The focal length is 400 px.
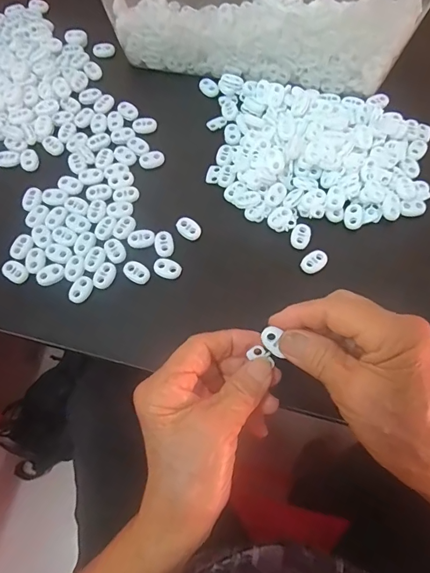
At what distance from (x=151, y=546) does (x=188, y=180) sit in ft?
0.898

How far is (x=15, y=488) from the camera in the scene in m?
0.971

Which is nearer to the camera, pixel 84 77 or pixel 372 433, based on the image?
pixel 372 433

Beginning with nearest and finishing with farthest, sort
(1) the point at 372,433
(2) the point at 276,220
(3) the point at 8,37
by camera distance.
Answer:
1. (1) the point at 372,433
2. (2) the point at 276,220
3. (3) the point at 8,37

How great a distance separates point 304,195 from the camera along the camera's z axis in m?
0.340

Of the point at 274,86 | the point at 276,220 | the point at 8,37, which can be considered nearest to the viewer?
the point at 276,220

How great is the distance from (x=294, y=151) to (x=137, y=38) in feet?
0.611

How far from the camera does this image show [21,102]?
382 mm

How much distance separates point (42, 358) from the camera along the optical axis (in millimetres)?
1080

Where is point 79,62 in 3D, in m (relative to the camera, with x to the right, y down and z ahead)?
(-0.138, -0.227, 0.410)

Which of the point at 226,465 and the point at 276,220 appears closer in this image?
the point at 226,465

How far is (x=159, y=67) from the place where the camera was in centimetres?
40.9

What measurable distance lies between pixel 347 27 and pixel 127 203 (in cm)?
23.0

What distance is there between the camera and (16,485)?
97.1 centimetres

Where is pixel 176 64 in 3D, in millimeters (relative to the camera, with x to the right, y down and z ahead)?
(-38, -219, 398)

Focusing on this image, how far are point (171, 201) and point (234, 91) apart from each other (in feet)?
0.442

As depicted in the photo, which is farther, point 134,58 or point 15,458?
point 15,458

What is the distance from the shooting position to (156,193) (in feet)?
1.169

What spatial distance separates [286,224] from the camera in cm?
33.6

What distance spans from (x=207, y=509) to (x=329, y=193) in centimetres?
25.4

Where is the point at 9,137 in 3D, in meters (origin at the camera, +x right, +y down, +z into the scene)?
(-0.189, -0.137, 0.370)

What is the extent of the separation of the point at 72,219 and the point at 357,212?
0.789 feet

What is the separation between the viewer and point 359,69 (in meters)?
0.366
